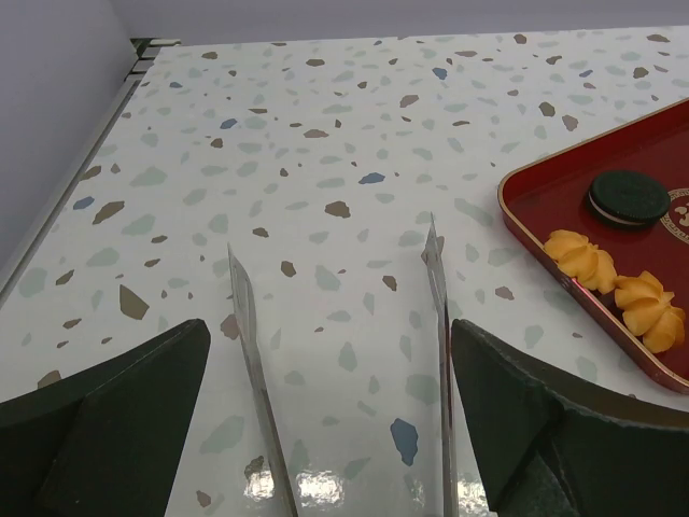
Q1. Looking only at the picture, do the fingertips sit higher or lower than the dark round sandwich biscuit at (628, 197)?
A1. In the picture, the fingertips appear lower than the dark round sandwich biscuit at (628, 197).

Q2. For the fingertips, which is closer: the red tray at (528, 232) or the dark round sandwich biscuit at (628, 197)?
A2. My pick is the red tray.

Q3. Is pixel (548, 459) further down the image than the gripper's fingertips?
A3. Yes.

